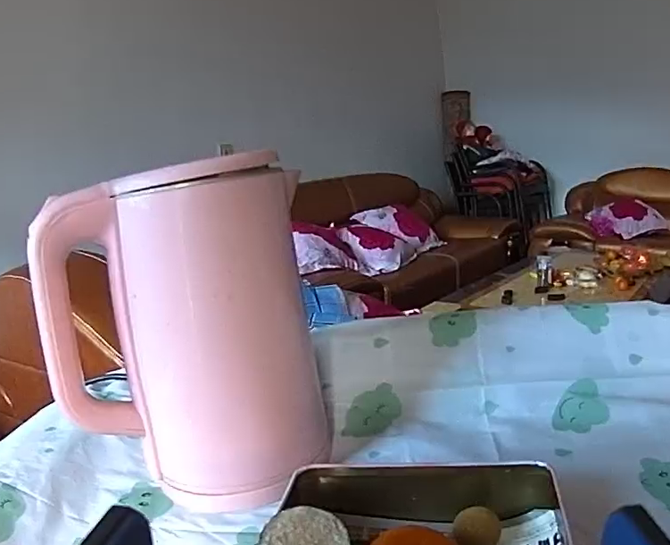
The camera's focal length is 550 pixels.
I wonder if pixel (141,138) is further away from the camera than pixel (529,371). (yes/no) Yes
Which is nearer in depth, pixel (310,109) or pixel (603,171)? Pixel (310,109)
What's the z-distance of pixel (343,273) from the camera? 2.5m
camera to pixel (598,265) distance pls 2.1m
Find the distance between pixel (65,218) and the camera. 0.3m
Using depth, how far is pixel (141,138) from pixel (603,171)? 3.5m
